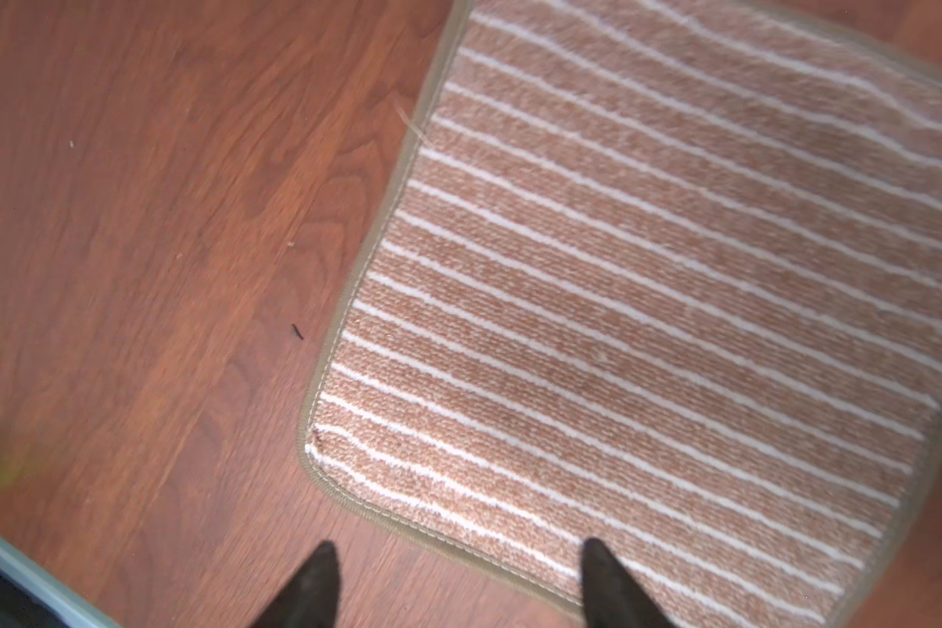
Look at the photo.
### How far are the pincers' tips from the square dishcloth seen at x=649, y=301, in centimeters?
The gap from the gripper tips to the square dishcloth seen at x=649, y=301 is around 12.1 cm.

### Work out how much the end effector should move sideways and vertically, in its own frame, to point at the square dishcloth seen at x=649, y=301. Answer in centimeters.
In the gripper's own frame, pointing the fingers straight at the square dishcloth seen at x=649, y=301 calls for a shift of 7.3 cm to the right and 3.1 cm up.

